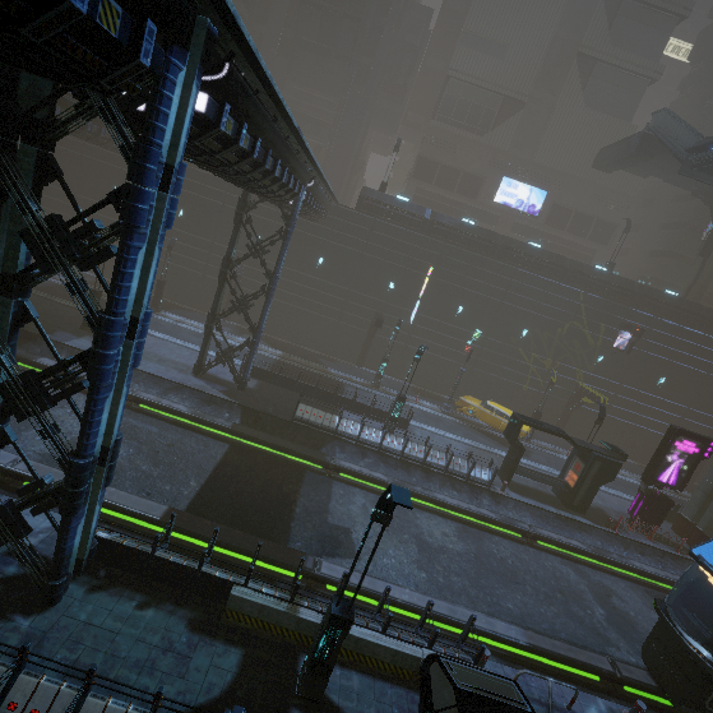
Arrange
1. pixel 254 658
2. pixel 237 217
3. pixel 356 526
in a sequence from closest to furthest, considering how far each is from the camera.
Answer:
1. pixel 254 658
2. pixel 356 526
3. pixel 237 217

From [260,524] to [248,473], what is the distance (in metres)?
2.98

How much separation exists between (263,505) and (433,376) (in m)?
22.5

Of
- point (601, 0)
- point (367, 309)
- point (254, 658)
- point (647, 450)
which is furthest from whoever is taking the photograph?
point (601, 0)

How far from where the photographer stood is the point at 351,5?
126 feet

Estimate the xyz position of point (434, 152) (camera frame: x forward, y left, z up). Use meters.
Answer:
(44.61, -8.52, 22.67)

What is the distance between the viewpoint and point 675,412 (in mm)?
35771

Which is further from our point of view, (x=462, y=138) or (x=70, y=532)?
(x=462, y=138)

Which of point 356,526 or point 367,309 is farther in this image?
point 367,309

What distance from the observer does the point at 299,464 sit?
19.3 metres

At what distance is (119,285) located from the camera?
23.0ft

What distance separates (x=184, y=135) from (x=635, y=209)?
193 ft

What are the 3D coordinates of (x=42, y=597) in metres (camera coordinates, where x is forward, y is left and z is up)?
(8.60, 6.67, -5.09)

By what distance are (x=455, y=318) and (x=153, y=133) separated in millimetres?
30202

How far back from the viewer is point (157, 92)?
6.20m

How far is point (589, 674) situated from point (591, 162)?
156 ft

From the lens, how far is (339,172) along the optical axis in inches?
1781

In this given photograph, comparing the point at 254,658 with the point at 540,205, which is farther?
the point at 540,205

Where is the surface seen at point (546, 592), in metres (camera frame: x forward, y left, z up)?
(17.31, -7.64, -9.49)

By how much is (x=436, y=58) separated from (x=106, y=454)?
52.9m

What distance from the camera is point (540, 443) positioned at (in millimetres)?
32369

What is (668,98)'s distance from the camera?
78.1 meters

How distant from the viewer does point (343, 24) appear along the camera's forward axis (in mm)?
38812
